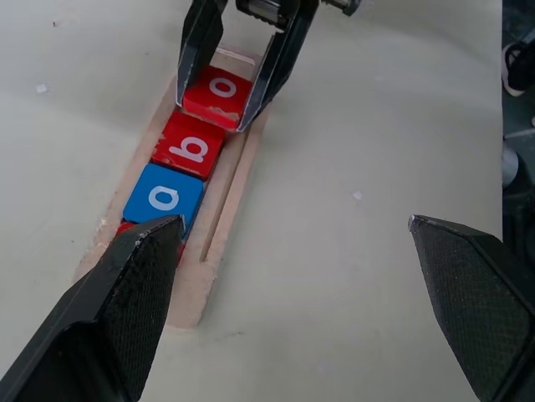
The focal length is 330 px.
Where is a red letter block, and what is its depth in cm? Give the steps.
Location: (218, 95)
Opposite edges: (192, 85), (243, 107)
Apparent span = √((243 - 192)² + (107 - 85)²) = 56 px
Actual span ≈ 2.9 cm
Distance from the camera = focal length · actual span / apparent span = 330 · 2.9 / 56 = 17.1 cm
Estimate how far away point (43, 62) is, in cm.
18.2
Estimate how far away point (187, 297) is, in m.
0.151
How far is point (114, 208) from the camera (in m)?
0.157
